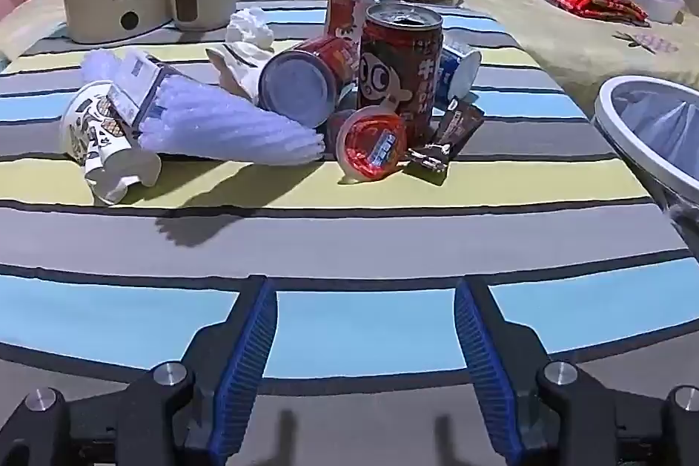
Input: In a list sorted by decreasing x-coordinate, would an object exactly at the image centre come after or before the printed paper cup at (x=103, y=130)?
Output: Before
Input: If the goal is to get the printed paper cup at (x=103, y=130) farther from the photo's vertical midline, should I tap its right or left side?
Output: Right
